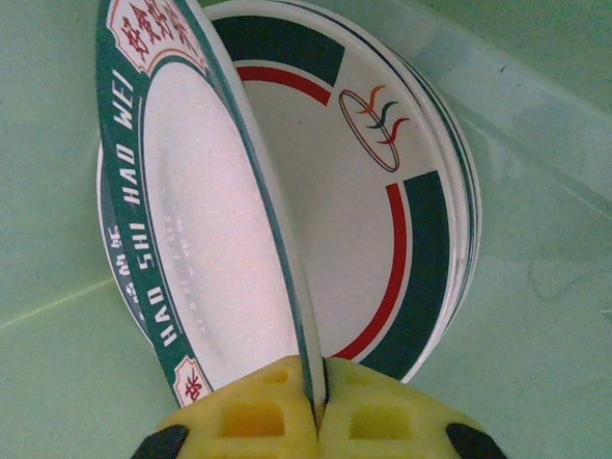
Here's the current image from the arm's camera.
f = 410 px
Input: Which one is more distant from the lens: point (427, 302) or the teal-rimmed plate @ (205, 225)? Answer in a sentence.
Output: Depth comparison of point (427, 302) and the teal-rimmed plate @ (205, 225): the farther is the teal-rimmed plate @ (205, 225).
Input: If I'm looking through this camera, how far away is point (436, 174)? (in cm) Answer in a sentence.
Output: Point (436, 174) sits 13.4 centimeters from the camera.
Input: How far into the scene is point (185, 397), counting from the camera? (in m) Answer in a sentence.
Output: Point (185, 397) lies at roughly 0.191 meters from the camera.
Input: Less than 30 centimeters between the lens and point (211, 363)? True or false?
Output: True.
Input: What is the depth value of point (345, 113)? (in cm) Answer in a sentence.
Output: From the viewpoint of this photo, point (345, 113) is 14.9 centimeters away.
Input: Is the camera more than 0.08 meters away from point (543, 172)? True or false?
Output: True.
